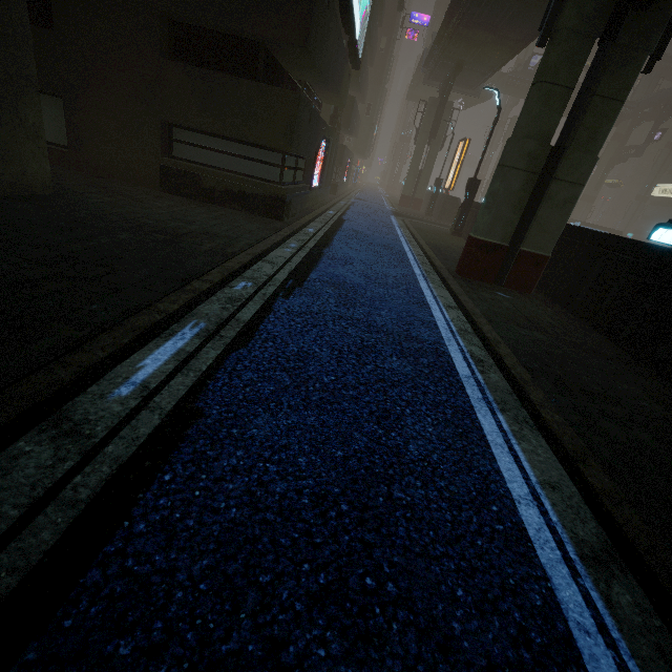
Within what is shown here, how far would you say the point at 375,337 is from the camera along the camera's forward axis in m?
4.70

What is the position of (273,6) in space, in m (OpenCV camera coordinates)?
(-1.60, -8.44, 8.62)

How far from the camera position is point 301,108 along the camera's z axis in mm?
9922

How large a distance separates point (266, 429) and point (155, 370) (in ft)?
3.97

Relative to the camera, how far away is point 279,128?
9758 mm

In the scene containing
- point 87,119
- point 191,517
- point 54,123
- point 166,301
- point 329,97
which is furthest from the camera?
point 329,97

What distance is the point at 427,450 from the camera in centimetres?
289

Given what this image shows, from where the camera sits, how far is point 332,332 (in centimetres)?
454

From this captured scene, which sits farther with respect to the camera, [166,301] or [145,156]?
[145,156]

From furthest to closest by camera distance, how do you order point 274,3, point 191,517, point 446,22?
point 446,22 > point 274,3 > point 191,517

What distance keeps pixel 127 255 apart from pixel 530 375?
6.27 metres

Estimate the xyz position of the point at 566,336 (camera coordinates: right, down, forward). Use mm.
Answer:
(4625, 11, 6742)

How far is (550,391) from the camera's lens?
4.42 m

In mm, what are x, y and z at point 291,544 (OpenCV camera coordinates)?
(-257, 1202, 1938)

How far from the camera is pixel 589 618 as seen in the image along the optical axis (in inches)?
76.3

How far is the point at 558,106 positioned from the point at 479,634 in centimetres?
1011

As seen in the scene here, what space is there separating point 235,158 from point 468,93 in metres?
31.6

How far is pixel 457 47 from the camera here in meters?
23.4

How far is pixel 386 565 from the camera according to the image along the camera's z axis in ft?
6.41

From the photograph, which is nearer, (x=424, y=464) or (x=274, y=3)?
(x=424, y=464)

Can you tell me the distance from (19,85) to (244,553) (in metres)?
9.29

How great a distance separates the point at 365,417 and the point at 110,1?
1284cm

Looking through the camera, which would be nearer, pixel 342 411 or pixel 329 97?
pixel 342 411
